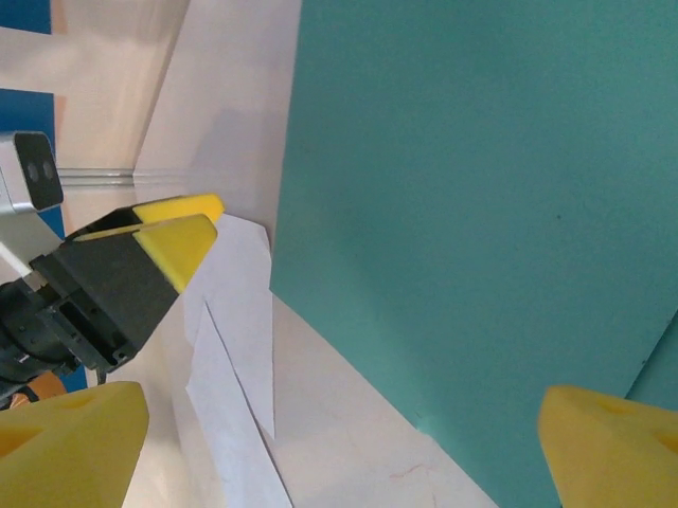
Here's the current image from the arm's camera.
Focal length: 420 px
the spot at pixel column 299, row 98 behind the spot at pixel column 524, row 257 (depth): 12.2 centimetres
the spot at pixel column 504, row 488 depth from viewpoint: 18.8 centimetres
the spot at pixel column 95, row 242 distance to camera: 18.8 centimetres
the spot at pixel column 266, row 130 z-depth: 34.7 centimetres
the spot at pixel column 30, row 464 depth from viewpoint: 6.1 centimetres
